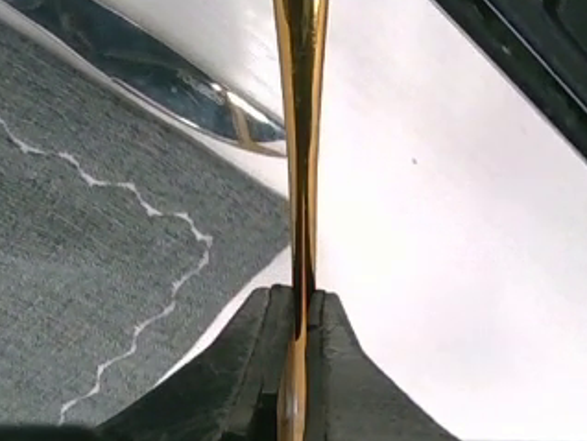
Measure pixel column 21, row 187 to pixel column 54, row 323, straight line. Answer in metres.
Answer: about 0.049 m
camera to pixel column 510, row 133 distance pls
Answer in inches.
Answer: about 8.7 in
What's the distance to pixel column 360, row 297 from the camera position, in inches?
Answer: about 9.8 in
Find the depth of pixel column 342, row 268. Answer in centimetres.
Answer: about 23.9 cm
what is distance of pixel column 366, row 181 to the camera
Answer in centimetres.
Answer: about 22.2 cm
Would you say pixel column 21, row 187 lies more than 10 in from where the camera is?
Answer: no
